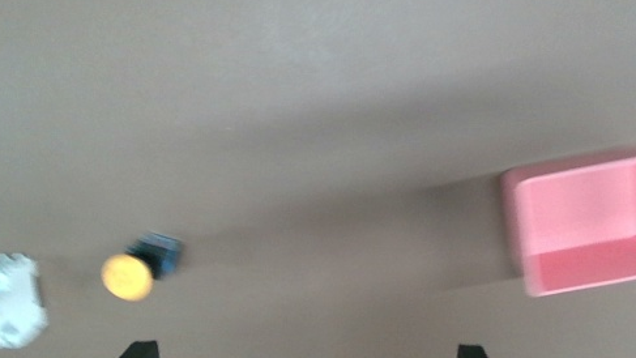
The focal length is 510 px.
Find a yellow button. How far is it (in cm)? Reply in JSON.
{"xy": [127, 276], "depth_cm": 43.6}
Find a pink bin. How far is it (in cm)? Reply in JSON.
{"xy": [597, 220], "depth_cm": 50.5}
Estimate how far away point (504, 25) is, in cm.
46.8
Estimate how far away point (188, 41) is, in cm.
47.2
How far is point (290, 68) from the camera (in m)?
0.48
